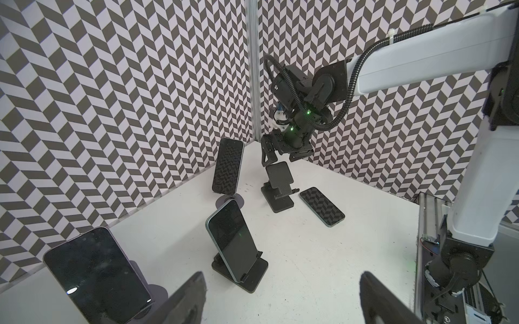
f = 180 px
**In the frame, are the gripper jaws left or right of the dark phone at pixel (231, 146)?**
Right.

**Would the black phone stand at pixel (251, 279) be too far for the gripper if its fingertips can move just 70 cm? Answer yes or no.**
No.

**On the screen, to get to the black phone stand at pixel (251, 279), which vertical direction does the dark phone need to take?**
Down.

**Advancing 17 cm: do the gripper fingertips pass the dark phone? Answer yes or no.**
No.

